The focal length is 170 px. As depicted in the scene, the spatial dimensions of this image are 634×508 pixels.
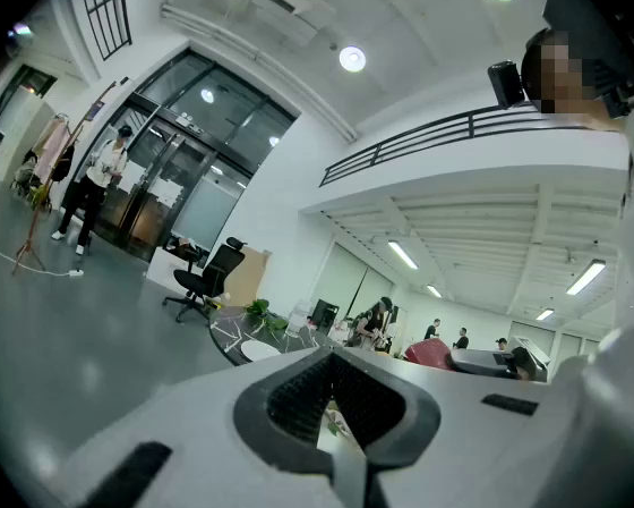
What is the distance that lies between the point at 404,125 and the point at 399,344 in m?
6.46

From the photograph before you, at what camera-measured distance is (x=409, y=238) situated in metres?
3.06

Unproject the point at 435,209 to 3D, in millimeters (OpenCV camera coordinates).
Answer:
(1695, -673, 2118)

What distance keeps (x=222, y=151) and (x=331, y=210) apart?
263.1cm

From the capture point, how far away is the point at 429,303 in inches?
202.31

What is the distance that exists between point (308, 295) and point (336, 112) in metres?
4.53

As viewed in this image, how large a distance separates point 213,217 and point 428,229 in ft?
13.27

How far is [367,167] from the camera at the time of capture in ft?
8.58

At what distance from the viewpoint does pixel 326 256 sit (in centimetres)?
419.4

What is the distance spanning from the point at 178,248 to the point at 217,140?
2.32 metres

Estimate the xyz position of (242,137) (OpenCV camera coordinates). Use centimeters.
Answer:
(-167.4, -259.0, 331.6)

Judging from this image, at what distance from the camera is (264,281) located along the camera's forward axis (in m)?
3.44

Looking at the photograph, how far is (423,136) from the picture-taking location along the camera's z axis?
78.08 inches

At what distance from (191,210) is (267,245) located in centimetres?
167.9

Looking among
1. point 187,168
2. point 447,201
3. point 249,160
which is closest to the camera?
point 447,201

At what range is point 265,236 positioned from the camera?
3.45 meters

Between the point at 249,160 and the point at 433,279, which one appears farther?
the point at 433,279

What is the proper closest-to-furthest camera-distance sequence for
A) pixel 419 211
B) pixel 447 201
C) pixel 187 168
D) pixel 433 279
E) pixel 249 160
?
pixel 447 201
pixel 419 211
pixel 187 168
pixel 249 160
pixel 433 279

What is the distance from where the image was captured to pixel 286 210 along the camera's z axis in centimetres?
366.6

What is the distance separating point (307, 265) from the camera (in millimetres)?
3969

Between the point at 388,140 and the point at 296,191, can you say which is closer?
the point at 388,140

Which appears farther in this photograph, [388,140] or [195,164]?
[195,164]

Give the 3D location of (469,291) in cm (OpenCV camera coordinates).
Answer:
(448.9, 107.7, 388.2)
